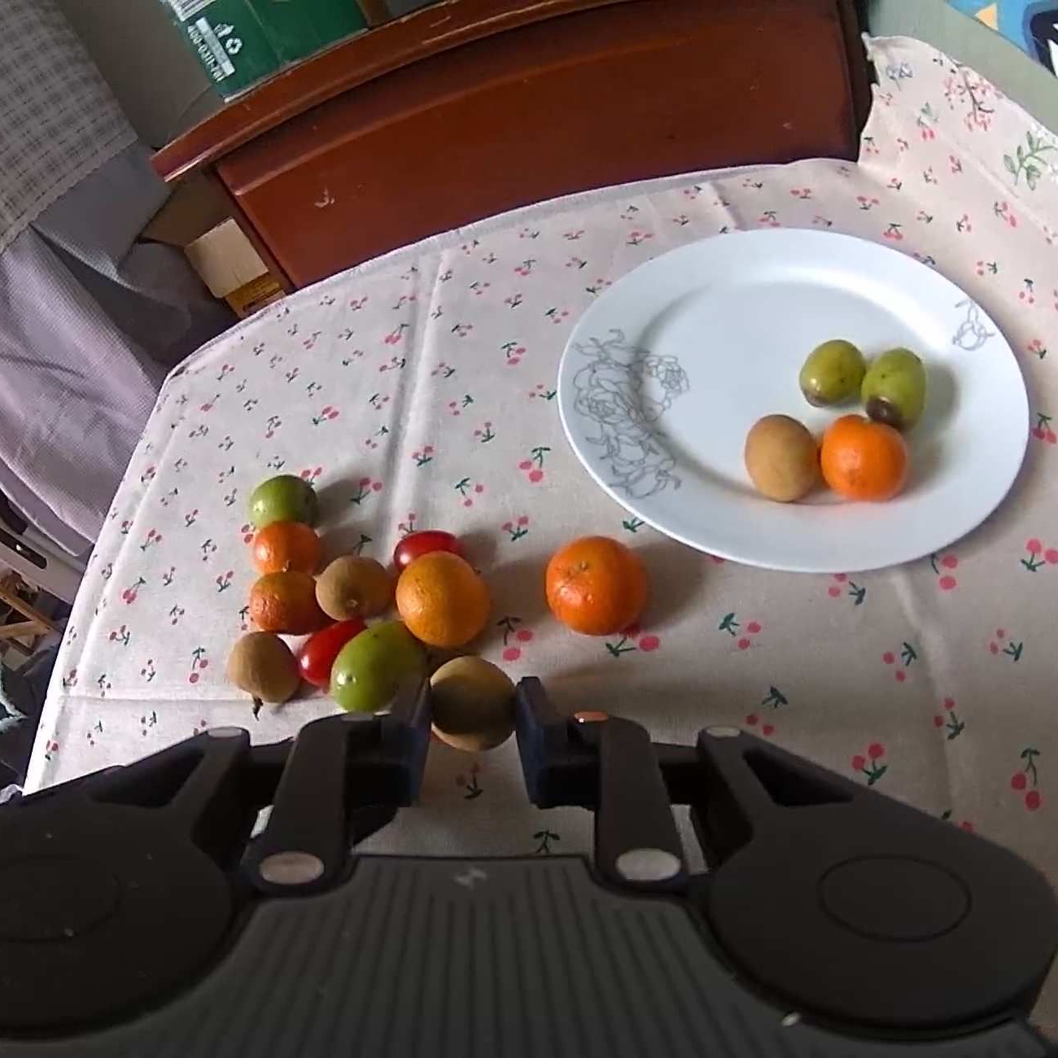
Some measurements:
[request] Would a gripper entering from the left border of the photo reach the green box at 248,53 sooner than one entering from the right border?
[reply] yes
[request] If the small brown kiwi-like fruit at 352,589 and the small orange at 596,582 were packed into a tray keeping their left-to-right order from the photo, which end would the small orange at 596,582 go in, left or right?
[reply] right
